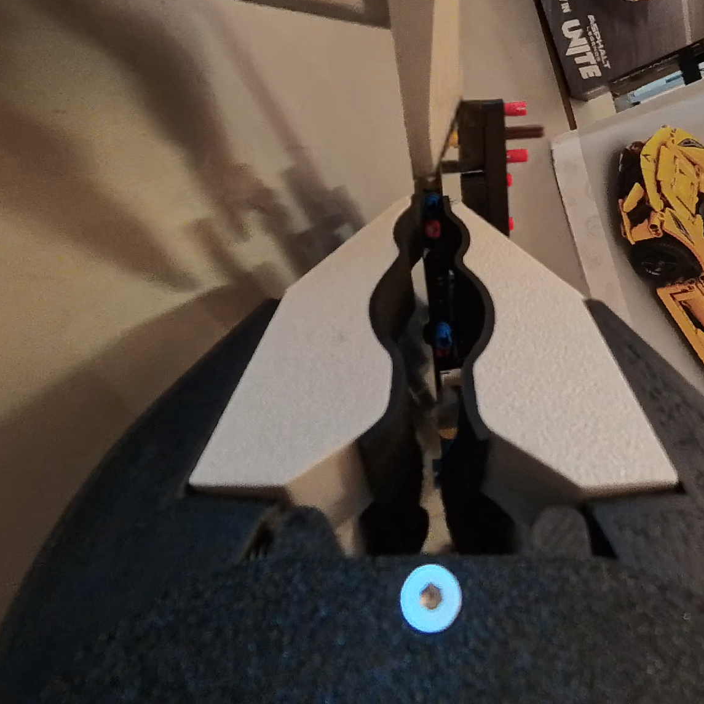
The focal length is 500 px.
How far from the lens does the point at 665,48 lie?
0.33 meters

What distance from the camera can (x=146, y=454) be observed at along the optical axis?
0.08 metres

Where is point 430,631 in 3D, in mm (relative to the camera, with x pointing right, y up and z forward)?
(9, -26, 54)

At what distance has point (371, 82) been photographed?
22.2cm

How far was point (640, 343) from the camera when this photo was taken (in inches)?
3.13

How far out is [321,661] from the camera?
5.3 centimetres

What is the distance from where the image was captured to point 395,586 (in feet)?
0.18

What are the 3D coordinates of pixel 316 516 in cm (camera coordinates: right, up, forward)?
(-0.3, -1.9, 6.7)

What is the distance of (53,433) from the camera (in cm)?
13.8

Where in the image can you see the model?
[440, 305]

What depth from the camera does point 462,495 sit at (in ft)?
0.65
